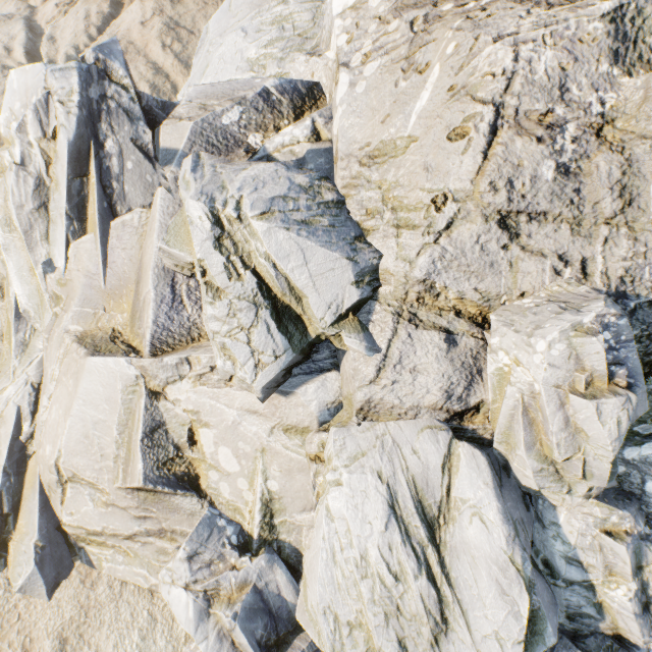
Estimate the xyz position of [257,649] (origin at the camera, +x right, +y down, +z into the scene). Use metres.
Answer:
(-1.77, 8.31, 8.38)

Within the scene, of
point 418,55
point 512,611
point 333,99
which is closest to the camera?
point 512,611

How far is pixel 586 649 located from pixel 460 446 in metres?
4.65

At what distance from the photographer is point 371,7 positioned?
330 inches

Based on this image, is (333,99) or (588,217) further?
(333,99)

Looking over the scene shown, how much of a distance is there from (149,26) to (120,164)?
17.7m

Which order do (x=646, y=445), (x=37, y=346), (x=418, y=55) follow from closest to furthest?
1. (x=646, y=445)
2. (x=418, y=55)
3. (x=37, y=346)

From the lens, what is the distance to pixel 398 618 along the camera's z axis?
694 centimetres

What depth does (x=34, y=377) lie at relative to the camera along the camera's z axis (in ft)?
38.8

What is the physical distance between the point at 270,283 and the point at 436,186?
442 cm

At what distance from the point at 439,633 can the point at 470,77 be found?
1179 centimetres

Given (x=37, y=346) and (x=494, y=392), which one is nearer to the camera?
(x=494, y=392)

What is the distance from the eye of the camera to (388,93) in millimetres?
8000

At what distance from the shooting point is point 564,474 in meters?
6.74

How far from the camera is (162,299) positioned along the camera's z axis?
9.66 metres

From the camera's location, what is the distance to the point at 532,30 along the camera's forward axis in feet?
21.9

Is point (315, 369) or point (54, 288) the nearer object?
point (315, 369)

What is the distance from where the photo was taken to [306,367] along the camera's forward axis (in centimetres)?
872

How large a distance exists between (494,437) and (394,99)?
27.2 feet

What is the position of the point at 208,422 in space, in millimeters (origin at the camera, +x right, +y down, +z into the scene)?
(-3375, 2762, 9352)

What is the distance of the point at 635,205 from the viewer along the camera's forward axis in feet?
21.8

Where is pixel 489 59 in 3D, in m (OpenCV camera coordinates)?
(3.46, -5.64, 6.90)

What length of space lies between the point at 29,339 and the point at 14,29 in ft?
94.2
